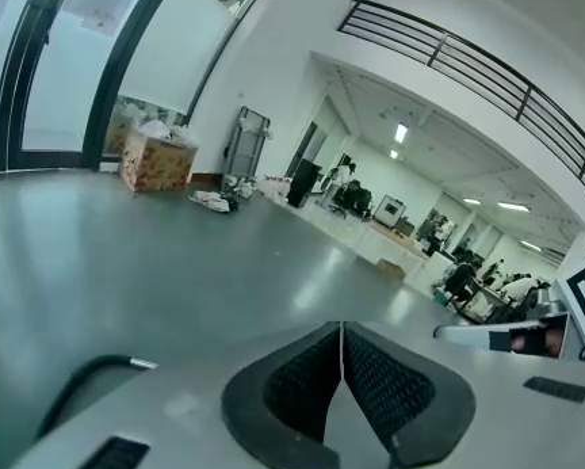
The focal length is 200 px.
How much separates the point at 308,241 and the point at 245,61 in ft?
7.219

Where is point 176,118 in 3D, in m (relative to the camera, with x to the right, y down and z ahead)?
(-1.340, -1.247, 2.042)

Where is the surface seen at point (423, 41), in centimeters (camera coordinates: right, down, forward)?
(168.1, -275.9, 180.7)

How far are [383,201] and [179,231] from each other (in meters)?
2.895

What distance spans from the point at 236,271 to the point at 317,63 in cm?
337.4

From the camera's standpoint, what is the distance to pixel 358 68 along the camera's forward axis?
223.5 cm

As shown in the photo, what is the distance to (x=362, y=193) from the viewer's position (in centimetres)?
636.3

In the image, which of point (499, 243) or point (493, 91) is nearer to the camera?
point (493, 91)

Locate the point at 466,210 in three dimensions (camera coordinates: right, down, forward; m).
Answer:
(5.892, -0.777, 5.426)

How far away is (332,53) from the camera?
2288 mm

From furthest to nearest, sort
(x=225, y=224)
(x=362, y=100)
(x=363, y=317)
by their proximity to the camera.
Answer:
(x=362, y=100)
(x=225, y=224)
(x=363, y=317)

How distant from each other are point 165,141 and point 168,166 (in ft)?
0.821

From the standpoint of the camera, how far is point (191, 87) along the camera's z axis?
1.914 m

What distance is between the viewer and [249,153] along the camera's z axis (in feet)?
9.116

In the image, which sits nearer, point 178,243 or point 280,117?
point 178,243

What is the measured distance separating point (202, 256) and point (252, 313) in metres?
0.550

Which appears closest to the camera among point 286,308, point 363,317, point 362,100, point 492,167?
point 286,308

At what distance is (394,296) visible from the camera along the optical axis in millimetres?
2103

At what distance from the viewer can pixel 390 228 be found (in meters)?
3.174

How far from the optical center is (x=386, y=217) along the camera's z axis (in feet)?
10.323

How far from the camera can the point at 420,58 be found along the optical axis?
1.909m

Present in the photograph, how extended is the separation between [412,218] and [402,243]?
166.95 inches

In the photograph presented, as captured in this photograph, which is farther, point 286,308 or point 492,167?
point 492,167
